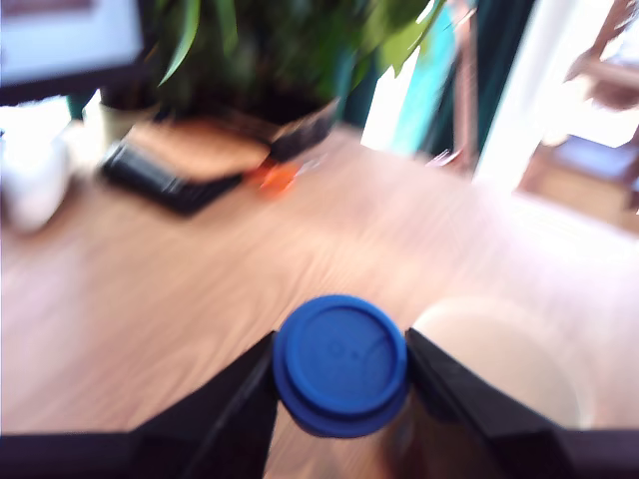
- Tell me how wide the blue coffee capsule is. Answer in meters.
- 0.031 m
- Looking at this photo, what's the depth of the blue coffee capsule? Answer in meters.
- 0.106 m
- What's the depth of the red coffee cup in this frame? Answer in meters.
- 0.245 m
